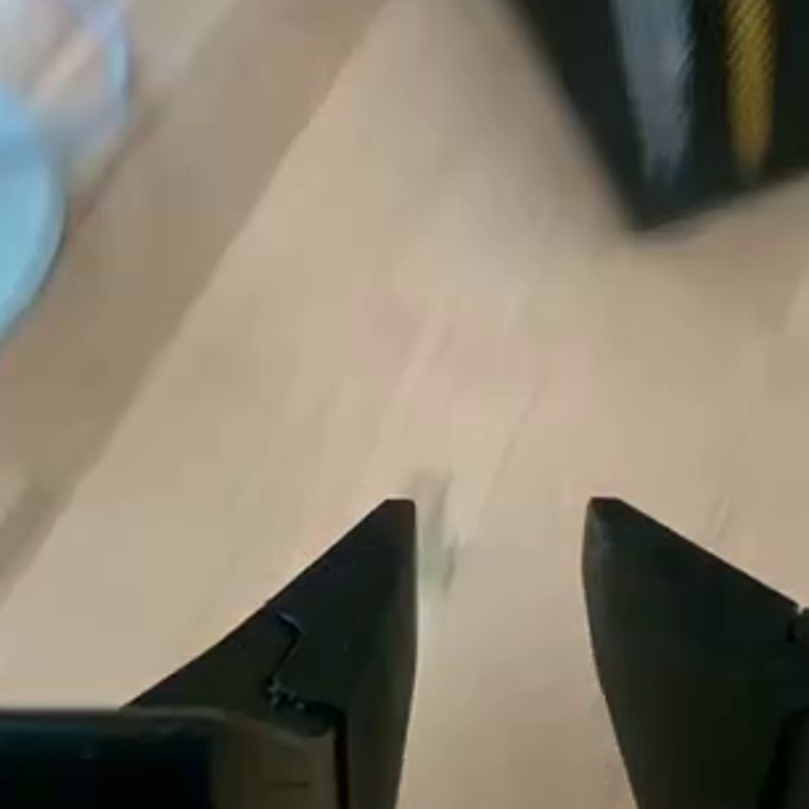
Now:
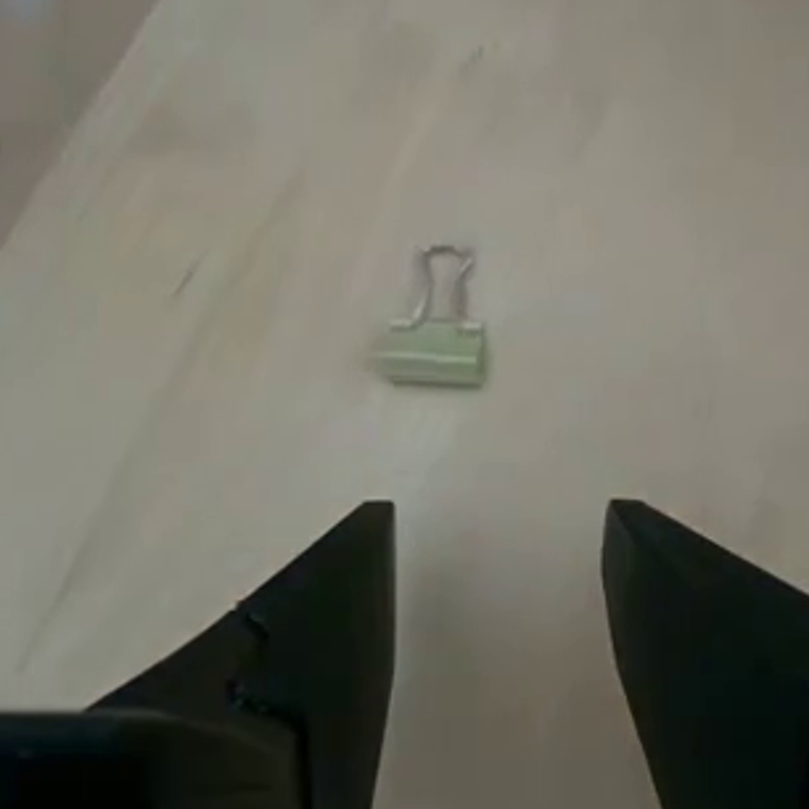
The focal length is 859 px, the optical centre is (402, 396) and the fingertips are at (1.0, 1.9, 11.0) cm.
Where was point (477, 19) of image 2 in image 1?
[459, 294]
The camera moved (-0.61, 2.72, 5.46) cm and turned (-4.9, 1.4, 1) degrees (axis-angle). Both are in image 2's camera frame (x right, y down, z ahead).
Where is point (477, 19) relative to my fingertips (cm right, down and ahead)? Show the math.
In image 1: (459, 294)
Lens distortion: small
With the camera's turn undone = (459, 294) rotated by (4.9, -1.4, -1) degrees = (436, 218)
Shift in y = 218 - 19 = 199 px
Pixels from centre = 218 - 396 = -178 px
Depth = (focal length · move down - pixels from centre · move ahead) / shift = (859 · 2.72 - (-178) · 5.46) / 199 = (2336.48 - (-971.88)) / 199 = 3308.36 / 199 = 16.6 cm
Right of the camera = (x - centre x) · depth / focal length = (477 - 402) · 16.6 / 859 = 1.4 cm
Down from the camera = (y - centre y) · depth / focal length = (19 - 396) · 16.6 / 859 = -7.3 cm
From the fingertips = (right, down, depth) - fingertips = (1.4, -7.3, 16.6) - (1.0, 1.9, 11.0) = (0.4, -9.2, 5.6) cm
If I closed now, would that point be between the fingertips? no
